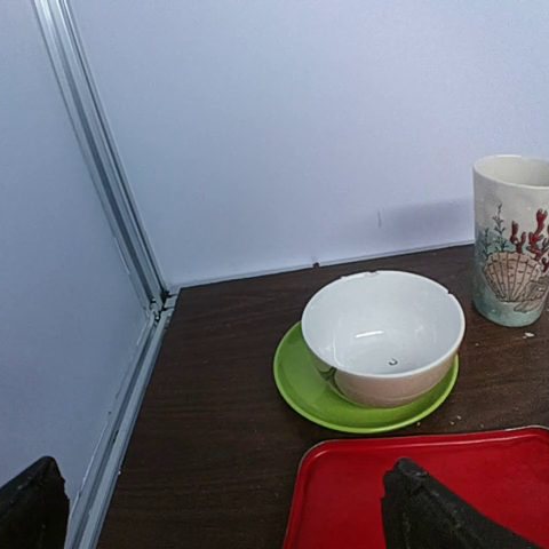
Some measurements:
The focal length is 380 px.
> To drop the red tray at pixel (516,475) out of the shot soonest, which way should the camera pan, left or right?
left
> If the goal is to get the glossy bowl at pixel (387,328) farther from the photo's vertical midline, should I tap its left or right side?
left
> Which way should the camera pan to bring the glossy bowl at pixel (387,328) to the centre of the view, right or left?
right
